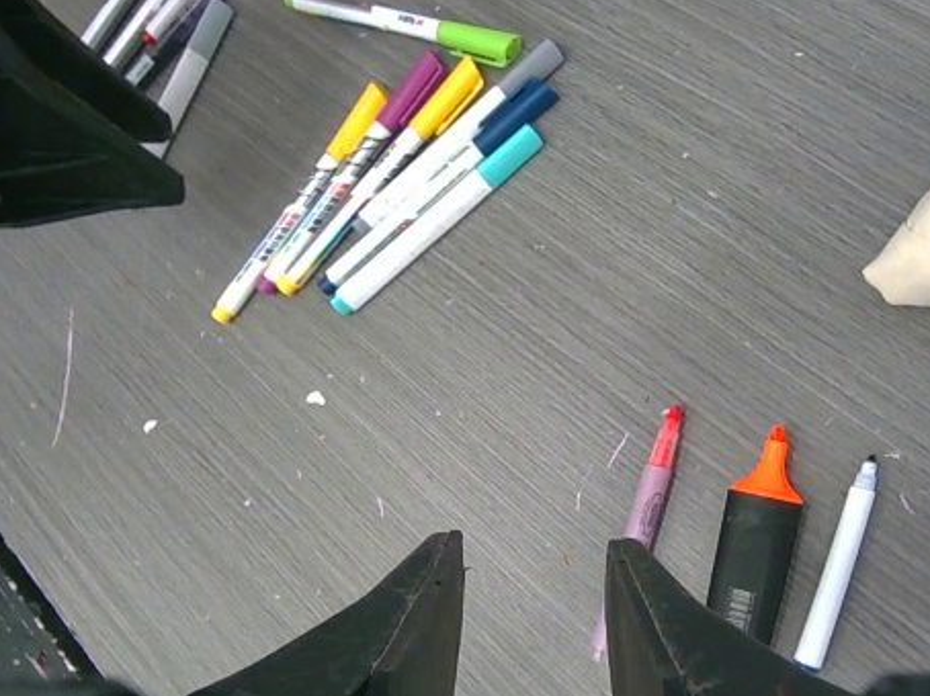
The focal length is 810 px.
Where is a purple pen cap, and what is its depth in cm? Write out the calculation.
Pixel: (425, 78)
Edges: (386, 128), (438, 59)
Size in pixels = √((438 - 386)² + (128 - 59)²) = 86 px
True size ≈ 3.9 cm
Distance from the camera = focal length × true size / size in pixels = 810 × 3.9 / 86 = 36.7 cm
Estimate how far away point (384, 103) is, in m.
0.38
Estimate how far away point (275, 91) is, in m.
0.42
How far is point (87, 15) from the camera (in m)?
0.48
